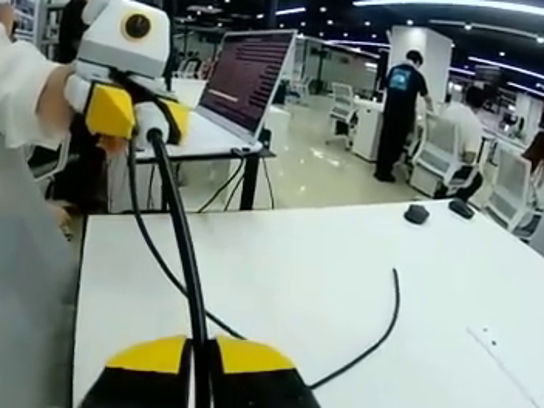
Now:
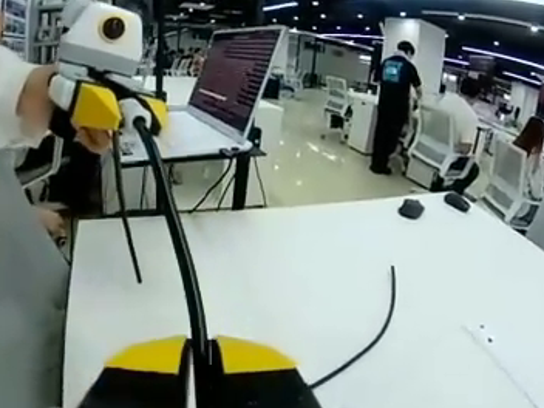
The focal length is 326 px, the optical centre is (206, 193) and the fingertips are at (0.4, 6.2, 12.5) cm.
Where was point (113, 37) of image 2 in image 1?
[137, 36]
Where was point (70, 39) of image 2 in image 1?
[91, 37]
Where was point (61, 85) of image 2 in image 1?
[76, 85]
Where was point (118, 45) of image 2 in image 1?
[142, 44]
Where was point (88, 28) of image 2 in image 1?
[111, 26]
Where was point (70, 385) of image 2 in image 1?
[78, 383]
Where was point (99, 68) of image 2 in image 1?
[121, 69]
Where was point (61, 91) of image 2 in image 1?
[75, 91]
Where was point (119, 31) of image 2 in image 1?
[144, 30]
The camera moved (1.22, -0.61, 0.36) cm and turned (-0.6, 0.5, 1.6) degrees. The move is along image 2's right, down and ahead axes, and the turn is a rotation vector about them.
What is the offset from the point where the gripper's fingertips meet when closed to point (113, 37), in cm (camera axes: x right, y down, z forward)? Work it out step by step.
Match in image 1: (137, 36)
Lens distortion: too large to triangulate
Estimated depth ≈ 26.6 cm
Right of the camera ≈ -8.5 cm
Down from the camera ≈ -14.2 cm
Offset = (right, down, depth) − fingertips = (-8.5, -14.2, 26.6) − (0.4, 6.2, 12.5) = (-8.9, -20.4, 14.1) cm
Between the fingers? no
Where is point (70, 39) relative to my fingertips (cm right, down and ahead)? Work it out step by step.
Match in image 1: (91, 37)
Lens distortion: too large to triangulate
Estimated depth ≈ 25.1 cm
Right of the camera ≈ -12.2 cm
Down from the camera ≈ -13.8 cm
Offset = (right, down, depth) − fingertips = (-12.2, -13.8, 25.1) − (0.4, 6.2, 12.5) = (-12.6, -20.0, 12.6) cm
Between the fingers? no
